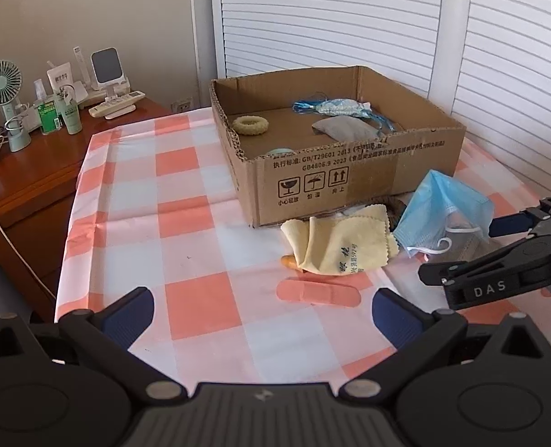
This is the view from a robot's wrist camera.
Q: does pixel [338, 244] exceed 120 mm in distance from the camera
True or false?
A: true
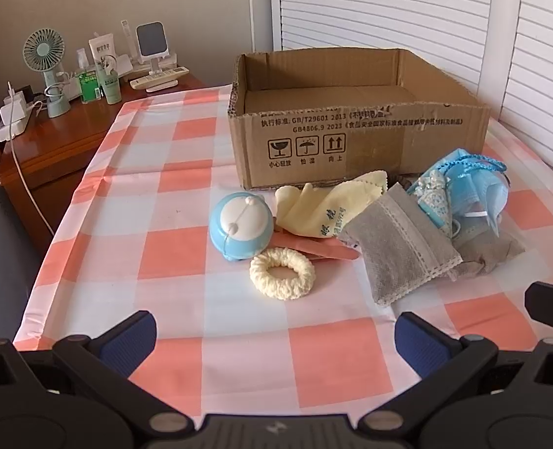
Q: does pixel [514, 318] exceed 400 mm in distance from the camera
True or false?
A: false
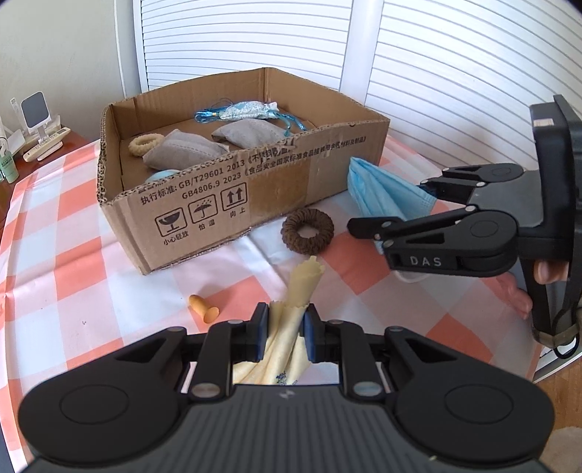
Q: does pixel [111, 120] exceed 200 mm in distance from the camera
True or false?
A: true
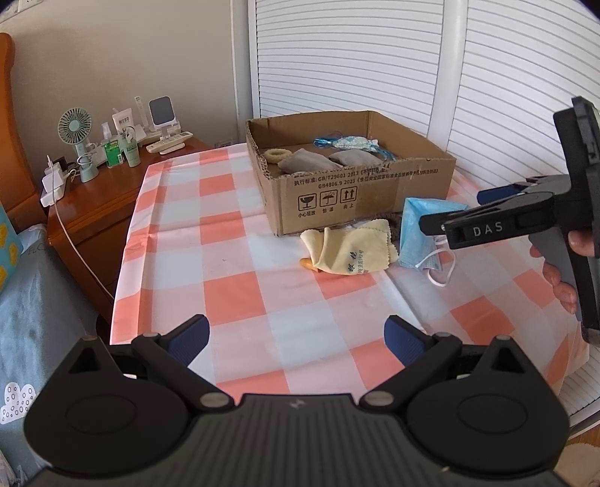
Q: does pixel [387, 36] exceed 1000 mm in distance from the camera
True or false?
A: false
